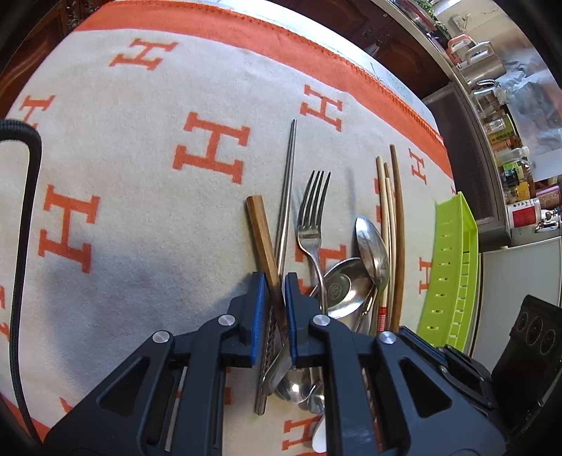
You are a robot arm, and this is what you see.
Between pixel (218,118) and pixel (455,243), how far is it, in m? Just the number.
0.295
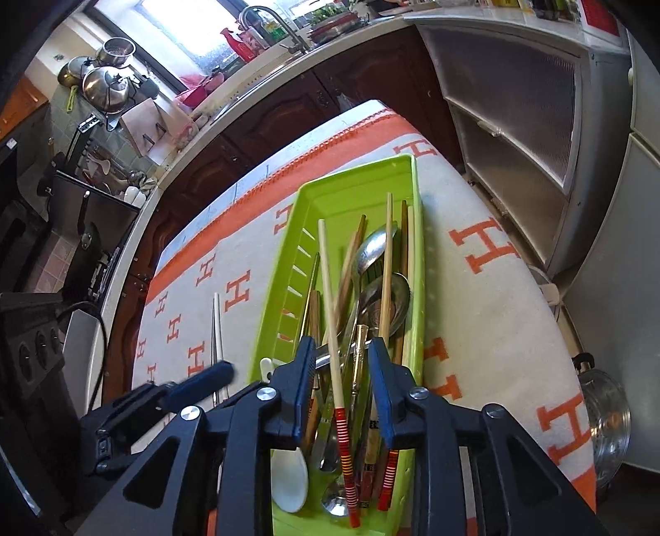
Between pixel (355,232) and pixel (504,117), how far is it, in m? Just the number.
0.558
